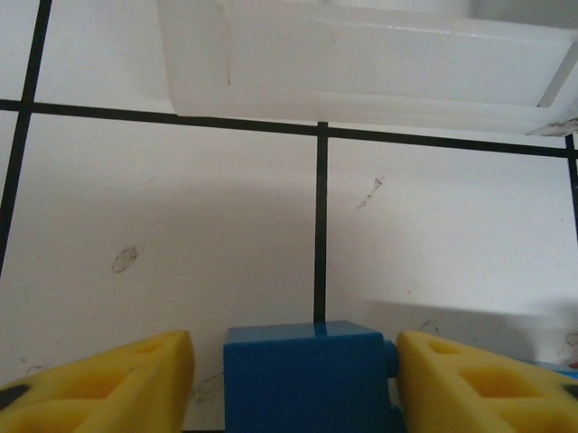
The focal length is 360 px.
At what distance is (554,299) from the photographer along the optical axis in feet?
0.416

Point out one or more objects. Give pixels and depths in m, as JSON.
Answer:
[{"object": "blue brick", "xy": [307, 374], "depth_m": 0.080}]

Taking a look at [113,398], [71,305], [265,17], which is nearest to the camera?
[113,398]

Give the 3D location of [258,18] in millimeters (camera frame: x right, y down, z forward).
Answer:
(-7, -47, 84)

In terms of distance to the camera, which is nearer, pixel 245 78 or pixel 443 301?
pixel 245 78

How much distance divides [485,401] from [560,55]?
91mm

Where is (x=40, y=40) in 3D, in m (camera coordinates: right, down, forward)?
(-0.085, -0.061, 0.122)

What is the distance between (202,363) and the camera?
0.109 m

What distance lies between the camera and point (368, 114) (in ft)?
0.339

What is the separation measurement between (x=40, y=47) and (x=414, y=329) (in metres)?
0.159

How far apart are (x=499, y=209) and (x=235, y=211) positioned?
3.80 inches

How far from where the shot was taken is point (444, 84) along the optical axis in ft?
0.319

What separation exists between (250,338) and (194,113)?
0.063m

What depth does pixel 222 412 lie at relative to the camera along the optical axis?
10.7 centimetres

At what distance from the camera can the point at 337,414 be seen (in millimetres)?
80

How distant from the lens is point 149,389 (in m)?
0.068

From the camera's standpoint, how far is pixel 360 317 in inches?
4.62

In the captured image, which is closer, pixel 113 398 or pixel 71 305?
pixel 113 398
